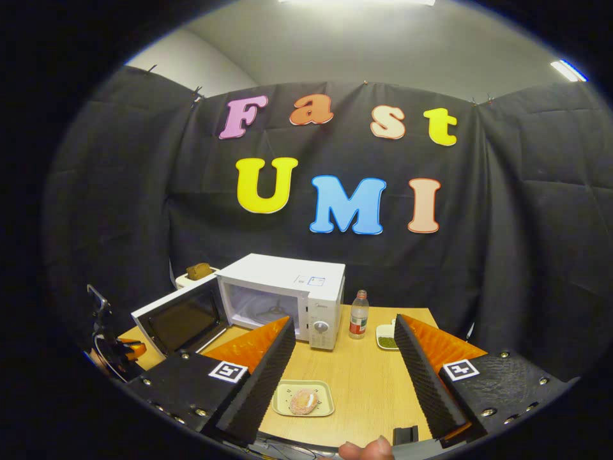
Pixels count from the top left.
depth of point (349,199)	88cm
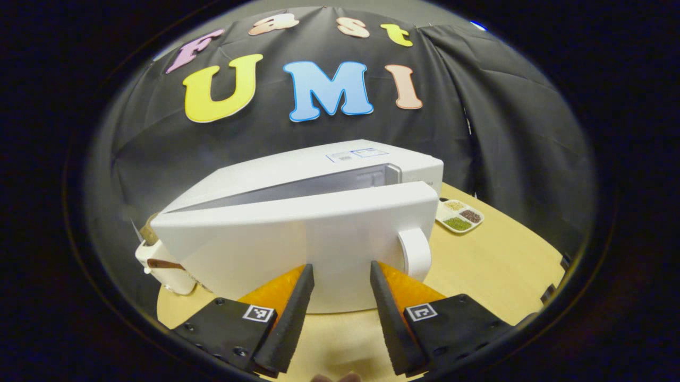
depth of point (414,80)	67cm
